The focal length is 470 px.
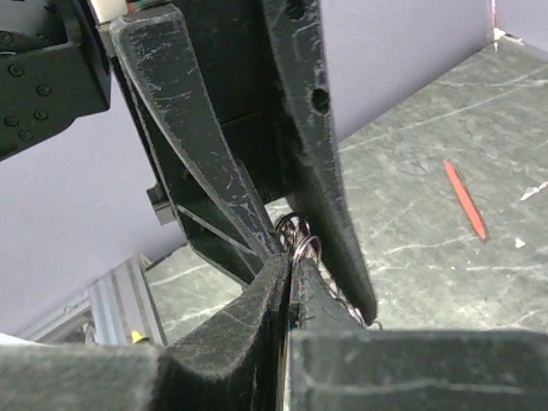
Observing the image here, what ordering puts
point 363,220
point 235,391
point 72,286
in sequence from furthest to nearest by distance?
1. point 72,286
2. point 363,220
3. point 235,391

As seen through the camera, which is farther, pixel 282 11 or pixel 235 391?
pixel 282 11

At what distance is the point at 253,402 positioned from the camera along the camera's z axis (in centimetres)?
4.7

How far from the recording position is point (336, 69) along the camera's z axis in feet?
2.39

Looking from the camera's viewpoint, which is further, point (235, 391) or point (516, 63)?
point (516, 63)

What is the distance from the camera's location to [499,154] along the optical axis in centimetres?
62.0

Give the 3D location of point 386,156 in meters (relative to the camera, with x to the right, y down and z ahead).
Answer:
(0.171, -0.074, 0.700)

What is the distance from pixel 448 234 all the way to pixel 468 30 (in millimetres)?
419

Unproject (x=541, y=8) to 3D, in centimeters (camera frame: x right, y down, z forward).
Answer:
(41.0, -30.2, 68.5)

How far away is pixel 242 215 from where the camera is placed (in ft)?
0.54

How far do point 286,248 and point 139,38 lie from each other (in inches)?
3.35

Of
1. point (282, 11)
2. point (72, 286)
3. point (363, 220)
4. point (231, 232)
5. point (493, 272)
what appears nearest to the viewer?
point (282, 11)

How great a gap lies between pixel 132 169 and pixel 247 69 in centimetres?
55.0

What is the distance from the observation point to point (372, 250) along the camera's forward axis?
1.983 ft

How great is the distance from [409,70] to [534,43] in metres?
0.21

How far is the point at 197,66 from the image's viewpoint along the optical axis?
0.15 meters

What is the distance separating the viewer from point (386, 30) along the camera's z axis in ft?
2.37

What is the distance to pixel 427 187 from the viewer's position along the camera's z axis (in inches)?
24.92

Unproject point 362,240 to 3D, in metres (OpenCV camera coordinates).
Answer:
(0.119, 0.046, 0.621)

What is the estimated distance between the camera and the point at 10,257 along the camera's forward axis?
0.69 m

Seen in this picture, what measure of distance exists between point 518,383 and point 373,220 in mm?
616

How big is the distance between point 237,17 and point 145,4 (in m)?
0.03

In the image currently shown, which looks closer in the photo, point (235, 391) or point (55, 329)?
point (235, 391)
